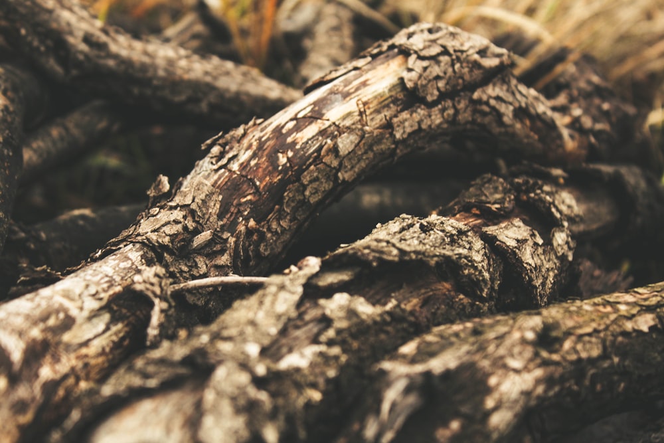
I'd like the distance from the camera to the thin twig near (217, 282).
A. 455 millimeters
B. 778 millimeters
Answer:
A
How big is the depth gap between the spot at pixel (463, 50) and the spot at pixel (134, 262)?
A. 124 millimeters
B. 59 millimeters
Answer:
A
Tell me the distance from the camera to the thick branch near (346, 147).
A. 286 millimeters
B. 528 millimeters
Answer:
B
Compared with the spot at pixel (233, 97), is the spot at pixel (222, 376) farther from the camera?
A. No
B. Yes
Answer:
A
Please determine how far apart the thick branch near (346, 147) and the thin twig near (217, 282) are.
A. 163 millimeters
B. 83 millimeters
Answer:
A
